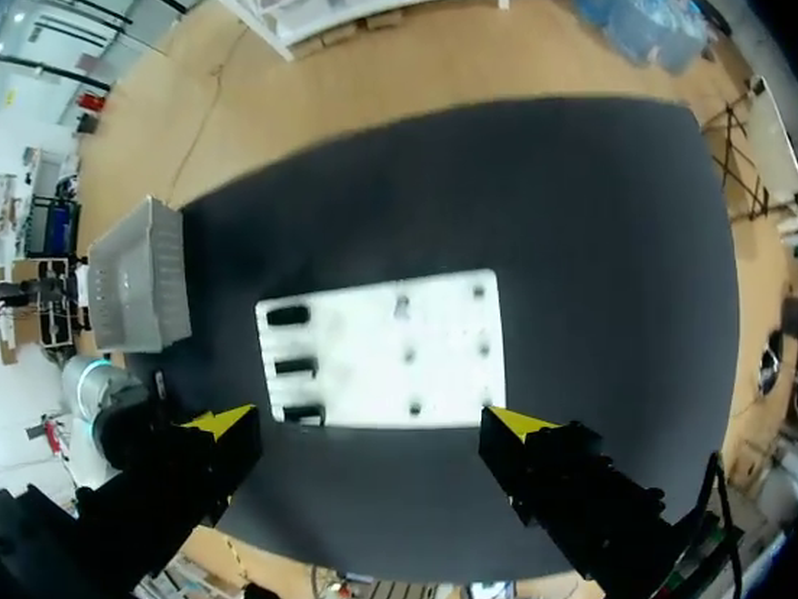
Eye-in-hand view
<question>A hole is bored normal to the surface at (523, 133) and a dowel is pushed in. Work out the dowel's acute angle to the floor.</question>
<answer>90 degrees</answer>
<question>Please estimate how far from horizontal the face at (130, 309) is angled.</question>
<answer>4 degrees</answer>
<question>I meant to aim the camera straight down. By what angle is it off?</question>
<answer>14 degrees</answer>
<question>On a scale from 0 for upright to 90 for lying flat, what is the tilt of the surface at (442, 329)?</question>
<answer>89 degrees</answer>
